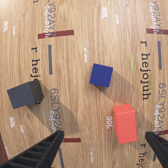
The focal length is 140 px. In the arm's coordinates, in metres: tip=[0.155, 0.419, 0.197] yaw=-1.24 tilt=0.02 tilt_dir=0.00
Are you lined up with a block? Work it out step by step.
Block: at (125, 123)
Going straight down, the gripper lands at: (100, 102)
Gap right in the picture ≈ 0.036 m
Gap up in the picture ≈ -0.021 m
Picture right, in the arm's axes = (cos(yaw), sin(yaw)) = (cos(-1.24), sin(-1.24)) = (0.325, -0.946)
Picture up, in the arm's axes = (-sin(yaw), cos(yaw)) = (0.946, 0.325)
Move = gap right × picture right + gap up × picture up = 0.036 × (0.325, -0.946) + (-0.021) × (0.946, 0.325) = (-0.008, -0.041) m
New position = tip + move = (0.155, 0.419) + (-0.008, -0.041) = (0.147, 0.378) m
Length of the move = √((-0.008)² + (-0.041)²) = 0.042 m
Lined up (within 0.02 m)? 0.042 ≥ 0.02, so no
